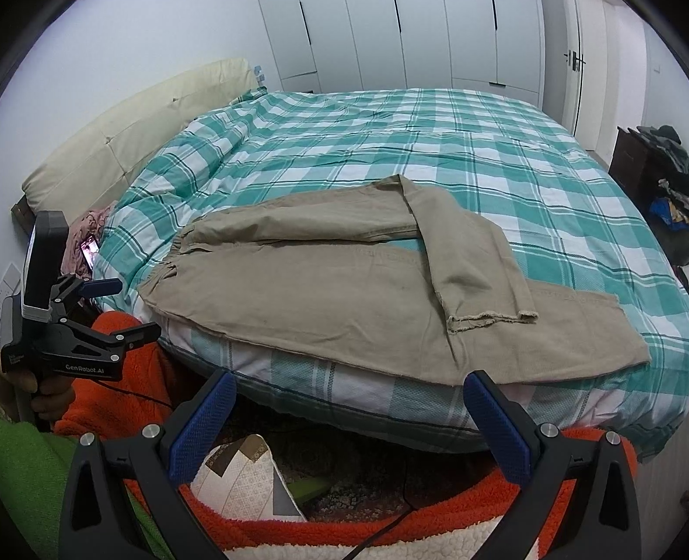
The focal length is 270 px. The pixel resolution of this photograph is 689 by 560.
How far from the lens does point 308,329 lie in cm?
33.5

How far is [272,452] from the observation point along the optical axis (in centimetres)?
64.9

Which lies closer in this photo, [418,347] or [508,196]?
[418,347]

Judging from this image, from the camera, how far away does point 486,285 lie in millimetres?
322

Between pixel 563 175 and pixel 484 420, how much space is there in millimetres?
775

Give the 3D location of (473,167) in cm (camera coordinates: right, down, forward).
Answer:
(32.6, -29.1, 58.4)

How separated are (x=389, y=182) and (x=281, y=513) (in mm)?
601

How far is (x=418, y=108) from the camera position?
983 mm

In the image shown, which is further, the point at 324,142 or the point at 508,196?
the point at 324,142

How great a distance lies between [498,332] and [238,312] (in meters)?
0.354

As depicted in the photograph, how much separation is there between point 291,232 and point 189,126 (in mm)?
831

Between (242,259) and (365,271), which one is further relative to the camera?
(242,259)

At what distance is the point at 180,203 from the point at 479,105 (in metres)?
1.368

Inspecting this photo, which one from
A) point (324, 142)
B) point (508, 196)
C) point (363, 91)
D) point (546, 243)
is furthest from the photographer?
point (363, 91)

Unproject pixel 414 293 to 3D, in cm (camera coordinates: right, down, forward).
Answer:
(9.3, 1.7, 35.0)

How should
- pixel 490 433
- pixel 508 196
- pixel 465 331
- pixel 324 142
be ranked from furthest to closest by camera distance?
pixel 324 142 > pixel 508 196 > pixel 465 331 > pixel 490 433

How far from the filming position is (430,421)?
0.926ft

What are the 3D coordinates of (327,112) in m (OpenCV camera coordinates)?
(-0.090, -0.861, 1.182)

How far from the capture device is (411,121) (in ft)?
2.846

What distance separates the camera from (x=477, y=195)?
50.4 centimetres

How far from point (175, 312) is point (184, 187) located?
0.548m

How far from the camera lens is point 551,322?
27.5 cm

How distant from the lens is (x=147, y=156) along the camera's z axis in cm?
88.3
